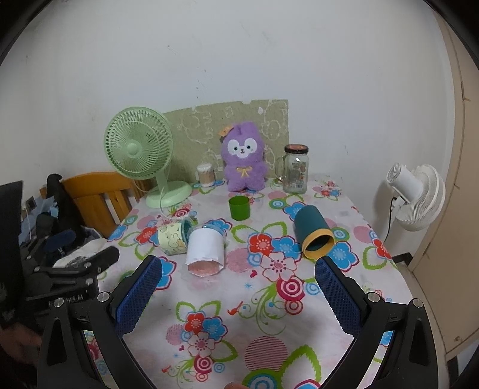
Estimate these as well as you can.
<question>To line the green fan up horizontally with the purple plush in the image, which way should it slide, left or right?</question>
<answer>Right</answer>
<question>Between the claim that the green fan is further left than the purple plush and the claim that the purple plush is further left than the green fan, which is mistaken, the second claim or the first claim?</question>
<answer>The second claim</answer>
